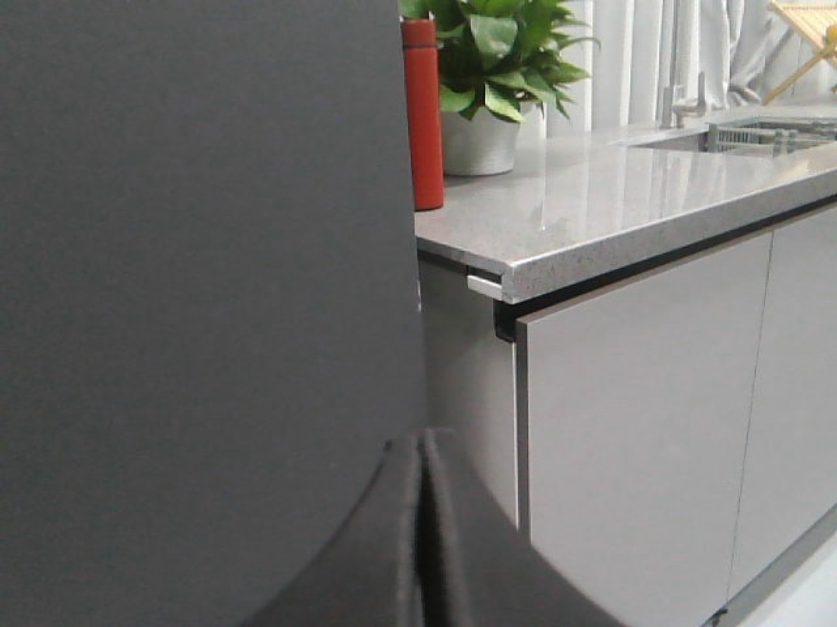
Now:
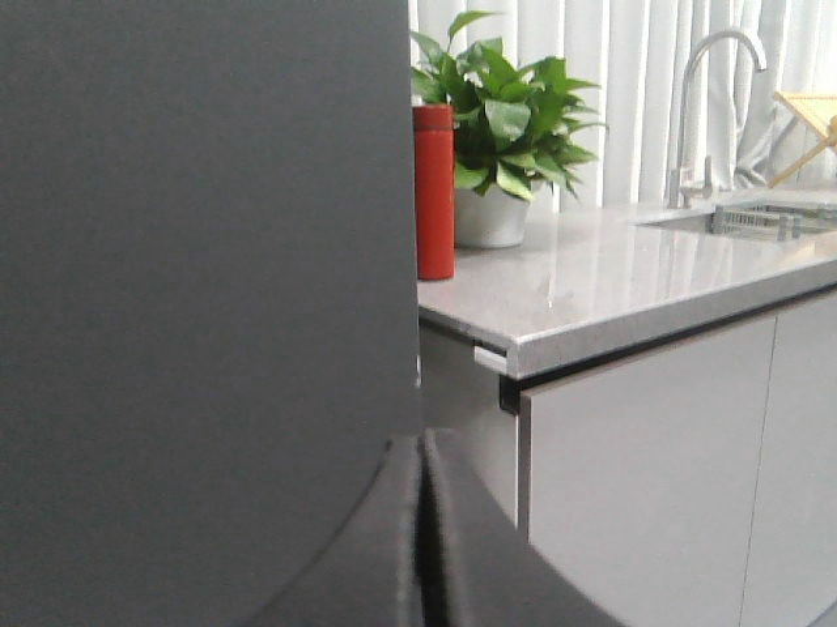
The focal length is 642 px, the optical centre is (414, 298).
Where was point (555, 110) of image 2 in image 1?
[543, 24]
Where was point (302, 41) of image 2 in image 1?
out of view
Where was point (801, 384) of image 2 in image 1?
[796, 299]
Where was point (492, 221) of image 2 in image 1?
[481, 147]
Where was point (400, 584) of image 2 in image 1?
on the gripper
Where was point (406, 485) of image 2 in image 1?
on the gripper
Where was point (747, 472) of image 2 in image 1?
[742, 388]
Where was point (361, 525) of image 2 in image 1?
on the gripper
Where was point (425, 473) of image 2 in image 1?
on the gripper
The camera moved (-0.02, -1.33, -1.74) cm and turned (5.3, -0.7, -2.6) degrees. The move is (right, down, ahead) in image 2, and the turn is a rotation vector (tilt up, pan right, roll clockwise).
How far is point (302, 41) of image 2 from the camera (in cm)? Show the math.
Same point in image 1: out of view, so can't triangulate
Depth by eye ≈ 42.4 cm
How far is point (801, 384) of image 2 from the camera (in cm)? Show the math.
Same point in image 1: (796, 299)
Lens distortion: small
Without the rotation = (796, 299) rotated by (-5.3, 0.7, 2.6) degrees = (807, 377)
Parallax in y = 377 − 384 = -7 px, too small to triangulate
Depth by eye ≈ 98.9 cm
